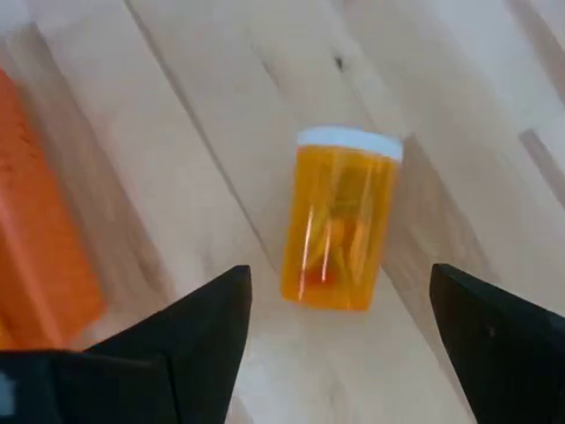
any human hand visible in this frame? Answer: No, none visible.
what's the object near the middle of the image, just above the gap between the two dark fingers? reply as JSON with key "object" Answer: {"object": "pill bottle"}
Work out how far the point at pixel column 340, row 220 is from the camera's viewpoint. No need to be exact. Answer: 15 cm
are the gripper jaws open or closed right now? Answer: The gripper jaws are open.
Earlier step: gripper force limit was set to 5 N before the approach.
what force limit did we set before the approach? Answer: 5 N
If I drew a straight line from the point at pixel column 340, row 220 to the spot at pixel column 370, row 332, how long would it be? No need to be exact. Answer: 6 cm
